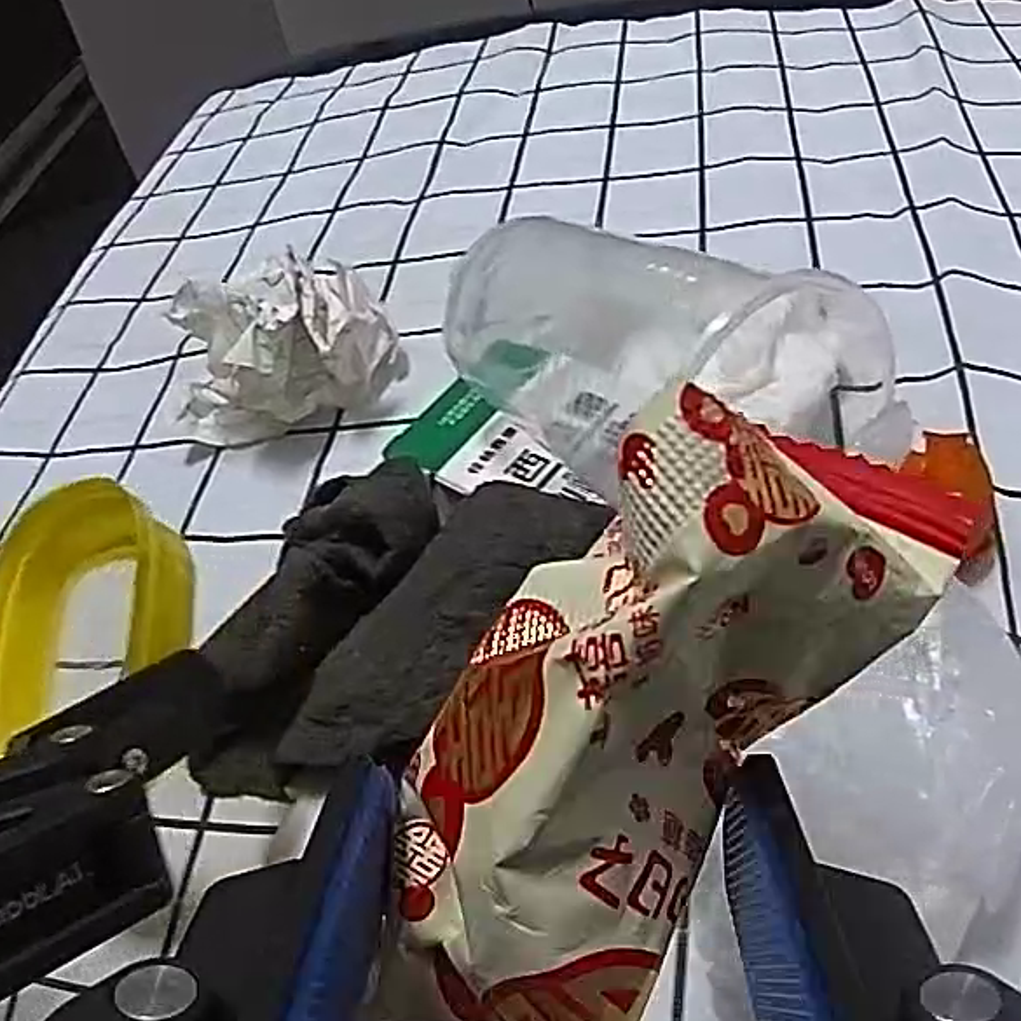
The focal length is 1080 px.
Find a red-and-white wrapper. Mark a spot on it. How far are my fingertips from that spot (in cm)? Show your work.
Where the fingertips would meet: pixel (562, 843), depth ≈ 12.9 cm
Red-and-white wrapper: pixel (756, 564), depth ≈ 9.7 cm
Forward = object depth − fingertip depth = 9.7 − 12.9 = -3.2 cm
Right of the fingertips ≈ 1.7 cm
Down from the fingertips ≈ -3.5 cm
Total distance = √(forward² + right² + down²) = √((-3.2)² + 1.7² + (-3.5)²) = 5.0 cm
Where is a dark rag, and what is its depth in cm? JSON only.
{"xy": [388, 667], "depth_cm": 23.3}
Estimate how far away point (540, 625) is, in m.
0.107
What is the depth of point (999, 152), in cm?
38.4
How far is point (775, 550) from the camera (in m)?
0.096
